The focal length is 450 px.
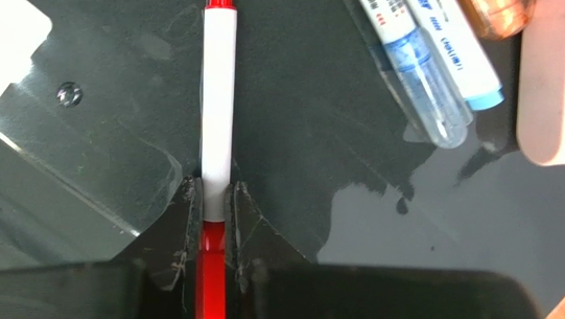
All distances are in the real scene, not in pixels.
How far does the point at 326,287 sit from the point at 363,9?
0.14 meters

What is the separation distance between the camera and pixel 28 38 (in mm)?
133

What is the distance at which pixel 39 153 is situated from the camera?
0.14 metres

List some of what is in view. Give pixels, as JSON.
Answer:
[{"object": "white marker", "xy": [218, 89]}]

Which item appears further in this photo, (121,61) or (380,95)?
(380,95)

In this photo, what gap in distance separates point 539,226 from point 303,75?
11.6cm

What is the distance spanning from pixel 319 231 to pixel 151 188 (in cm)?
6.5

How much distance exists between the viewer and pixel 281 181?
0.17 meters

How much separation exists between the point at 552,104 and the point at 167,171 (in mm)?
130

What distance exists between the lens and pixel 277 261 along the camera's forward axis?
0.270ft

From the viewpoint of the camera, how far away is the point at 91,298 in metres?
0.03

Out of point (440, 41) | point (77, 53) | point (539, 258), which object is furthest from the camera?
point (539, 258)

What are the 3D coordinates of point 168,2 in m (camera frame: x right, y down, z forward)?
(-0.037, -0.051, 0.140)

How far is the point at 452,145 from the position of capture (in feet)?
0.56

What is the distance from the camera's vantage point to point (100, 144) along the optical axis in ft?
0.48

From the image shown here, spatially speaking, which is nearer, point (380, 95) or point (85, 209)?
point (380, 95)

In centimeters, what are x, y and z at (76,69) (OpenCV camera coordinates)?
(-6.8, -2.9, 13.9)

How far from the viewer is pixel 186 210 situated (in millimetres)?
109
